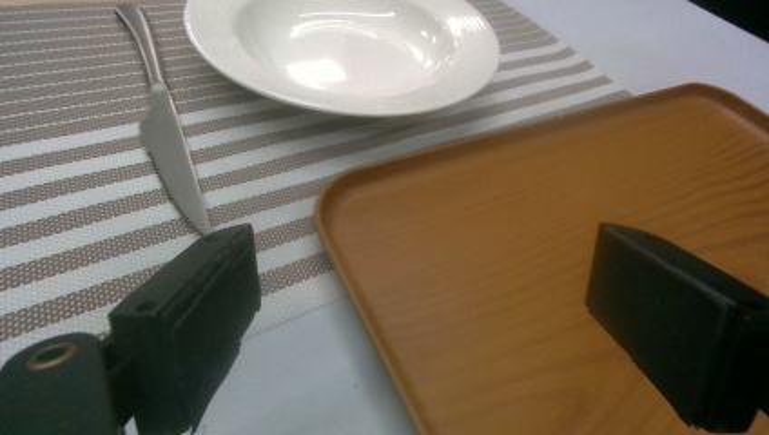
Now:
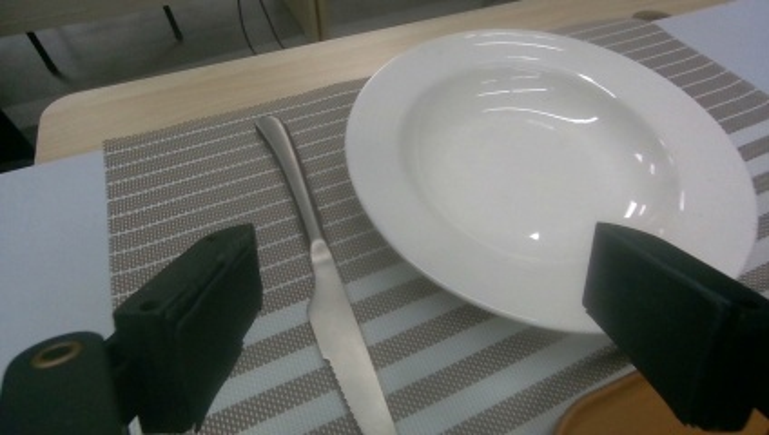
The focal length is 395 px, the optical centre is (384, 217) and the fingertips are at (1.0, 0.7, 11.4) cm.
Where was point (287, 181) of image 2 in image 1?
[138, 48]
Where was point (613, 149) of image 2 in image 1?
[406, 31]
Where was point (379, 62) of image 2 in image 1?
out of view
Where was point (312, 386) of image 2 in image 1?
[131, 172]
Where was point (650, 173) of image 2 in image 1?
[432, 42]
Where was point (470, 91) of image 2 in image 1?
out of view
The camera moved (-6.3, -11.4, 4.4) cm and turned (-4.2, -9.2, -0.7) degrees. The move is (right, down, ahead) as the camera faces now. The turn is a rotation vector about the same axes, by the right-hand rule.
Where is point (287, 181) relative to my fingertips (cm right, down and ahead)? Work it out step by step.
In image 1: (138, 48)
Lens distortion: small
With the camera's turn undone = (138, 48) rotated by (4.2, 9.2, 0.7) degrees = (214, 26)
Shift in y = 26 - 181 = -155 px
Pixels from centre = 26 - 217 = -191 px
Depth = (focal length × move down - pixels from centre × move ahead) / shift = (395 × (-11.4) - (-191) × 4.4) / (-155) = (-4503 - (-840.4)) / (-155) = -3662.6 / (-155) = 23.6 cm
Right of the camera = (x - centre x) × depth / focal length = (287 - 384) × 23.6 / 395 = -5.8 cm
Down from the camera = (y - centre y) × depth / focal length = (181 - 217) × 23.6 / 395 = -2.2 cm
From the fingertips = (right, down, depth) - fingertips = (-5.8, -2.2, 23.6) - (1.0, 0.7, 11.4) = (-6.8, -2.9, 12.2) cm
Between the fingers? no
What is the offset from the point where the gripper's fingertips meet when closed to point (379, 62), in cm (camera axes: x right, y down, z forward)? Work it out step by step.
In image 1: out of view, so can't triangulate
Estimated depth ≈ 33.6 cm
Right of the camera = (x - centre x) × depth / focal length = (379 - 384) × 33.6 / 395 = -0.4 cm
Down from the camera = (y - centre y) × depth / focal length = (62 - 217) × 33.6 / 395 = -13.2 cm
From the fingertips = (right, down, depth) - fingertips = (-0.4, -13.2, 33.6) - (1.0, 0.7, 11.4) = (-1.4, -13.9, 22.2) cm
Between the fingers? no
